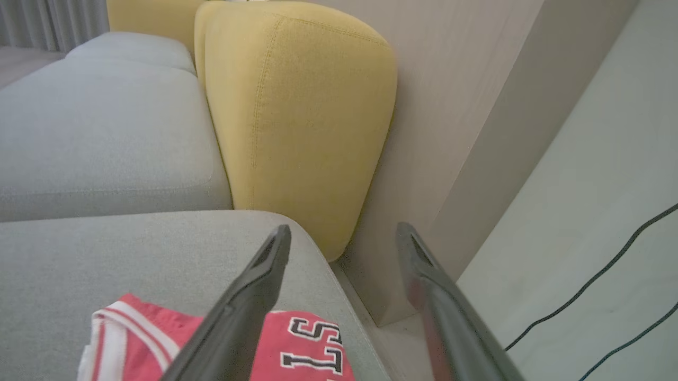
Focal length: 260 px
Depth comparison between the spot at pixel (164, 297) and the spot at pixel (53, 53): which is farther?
The spot at pixel (53, 53)
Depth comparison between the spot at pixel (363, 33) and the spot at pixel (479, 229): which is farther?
The spot at pixel (479, 229)
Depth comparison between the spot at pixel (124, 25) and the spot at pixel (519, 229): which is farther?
The spot at pixel (124, 25)
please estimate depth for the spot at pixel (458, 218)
517 mm
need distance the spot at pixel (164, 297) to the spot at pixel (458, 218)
493 mm
